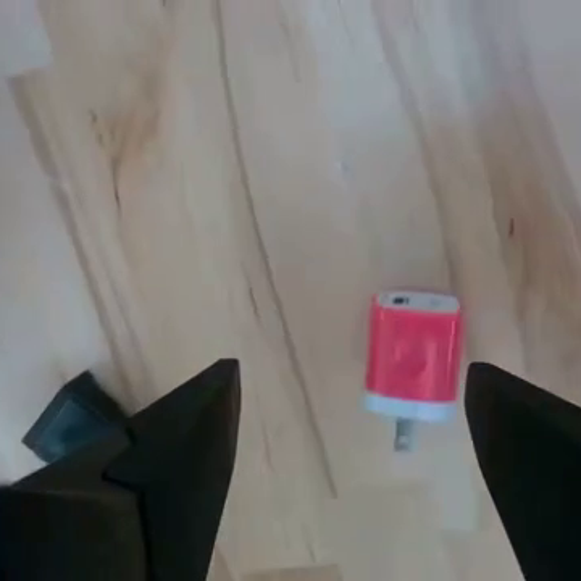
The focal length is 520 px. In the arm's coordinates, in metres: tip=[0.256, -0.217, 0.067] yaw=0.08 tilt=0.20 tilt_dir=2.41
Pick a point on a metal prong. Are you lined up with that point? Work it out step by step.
Metal prong: at (407, 446)
Where the gripper would land: (365, 312)
Error right in the image: about 0.017 m
Error up in the image: about -0.054 m
Image right, in the arm's axes = (cos(yaw), sin(yaw)) = (cos(0.08), sin(0.08)) = (0.997, 0.080)
Image up, in the arm's axes = (-sin(yaw), cos(yaw)) = (-0.080, 0.997)
Move = error right * image right + error up * image up = 0.017 * (0.997, 0.080) + (-0.054) * (-0.080, 0.997) = (0.021, -0.052) m
Target = tip + move = (0.256, -0.217) + (0.021, -0.052) = (0.277, -0.269) m
Length of the move = sqrt(0.021^2 + (-0.052)^2) = 0.056 m
Lined up (within 0.02 m)? 0.056 >= 0.02, so no
